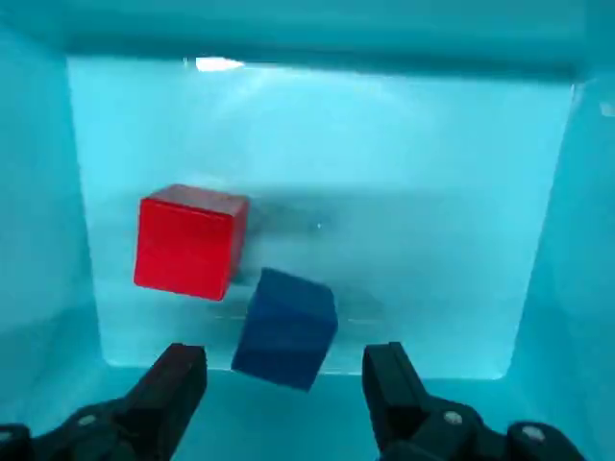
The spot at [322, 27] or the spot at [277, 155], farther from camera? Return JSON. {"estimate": "spot at [277, 155]"}
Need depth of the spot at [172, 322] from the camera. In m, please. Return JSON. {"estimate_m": 0.258}
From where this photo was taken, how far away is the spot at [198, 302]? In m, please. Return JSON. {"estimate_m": 0.254}
